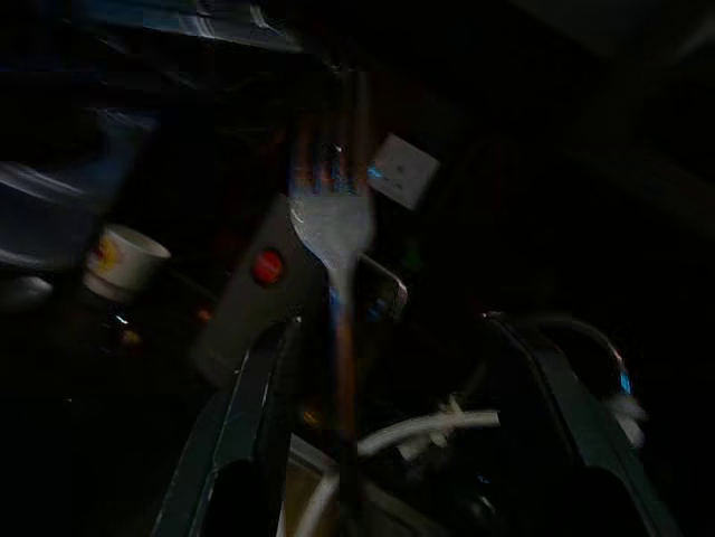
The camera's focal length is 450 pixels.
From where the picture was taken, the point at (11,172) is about 46.8 cm away.
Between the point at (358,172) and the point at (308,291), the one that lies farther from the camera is the point at (308,291).
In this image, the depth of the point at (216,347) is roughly 53.8 cm.
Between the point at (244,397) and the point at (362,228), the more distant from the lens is the point at (362,228).
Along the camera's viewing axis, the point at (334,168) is 14.4 cm out.
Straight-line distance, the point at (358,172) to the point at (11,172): 48.7 cm.
